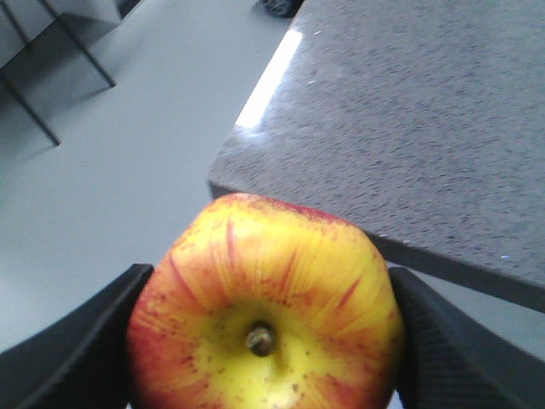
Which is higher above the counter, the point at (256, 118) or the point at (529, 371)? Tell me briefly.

It's the point at (529, 371).

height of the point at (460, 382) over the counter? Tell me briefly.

Its height is 22.5 cm.

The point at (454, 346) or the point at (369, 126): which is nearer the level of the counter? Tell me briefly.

It's the point at (369, 126).

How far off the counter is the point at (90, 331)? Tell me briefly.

It's 22.1 cm up.

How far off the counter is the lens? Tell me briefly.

It's 30.3 cm up.

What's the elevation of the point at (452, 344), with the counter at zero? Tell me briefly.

Its height is 22.3 cm.

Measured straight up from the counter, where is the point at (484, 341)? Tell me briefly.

It's 22.2 cm up.

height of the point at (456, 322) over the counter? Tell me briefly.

It's 21.7 cm up.

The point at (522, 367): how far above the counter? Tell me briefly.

Its height is 22.9 cm.

